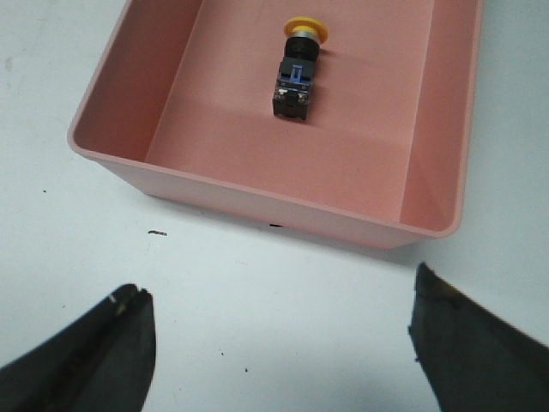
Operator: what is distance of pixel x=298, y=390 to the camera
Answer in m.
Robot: 0.310 m
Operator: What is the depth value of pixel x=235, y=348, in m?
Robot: 0.319 m
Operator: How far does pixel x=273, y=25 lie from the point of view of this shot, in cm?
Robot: 40.3 cm
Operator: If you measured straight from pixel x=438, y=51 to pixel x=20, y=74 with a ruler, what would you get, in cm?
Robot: 37.3 cm
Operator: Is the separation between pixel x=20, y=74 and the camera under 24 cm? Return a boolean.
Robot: False
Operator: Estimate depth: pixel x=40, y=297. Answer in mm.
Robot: 330 mm
